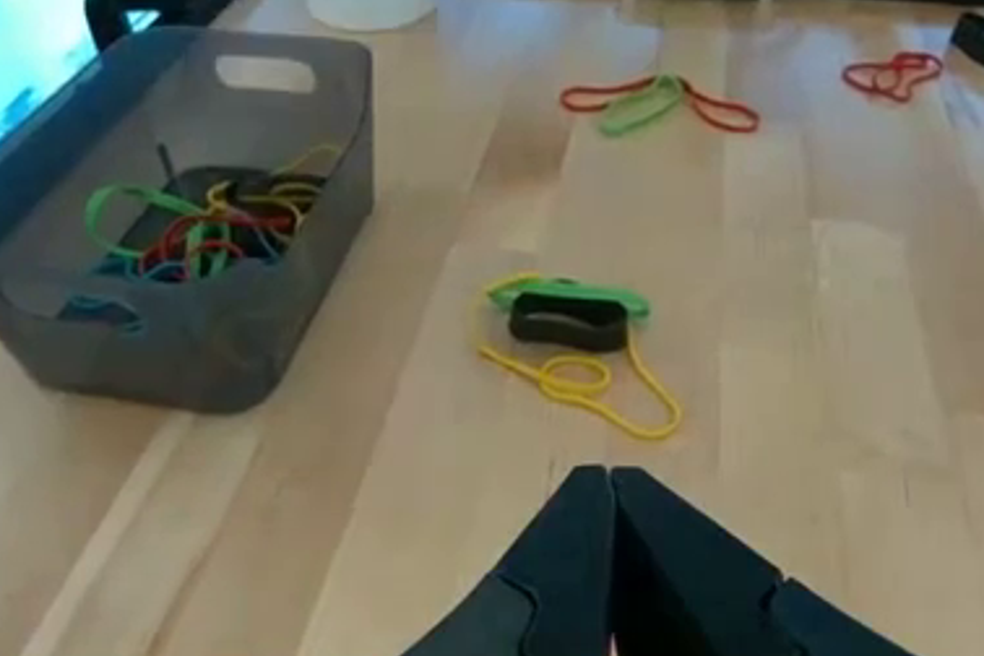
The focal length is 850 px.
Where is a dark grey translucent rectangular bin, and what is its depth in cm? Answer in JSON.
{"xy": [193, 339], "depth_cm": 32.6}
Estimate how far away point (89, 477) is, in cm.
34.2
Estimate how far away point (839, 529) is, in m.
0.323
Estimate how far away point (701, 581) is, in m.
0.073
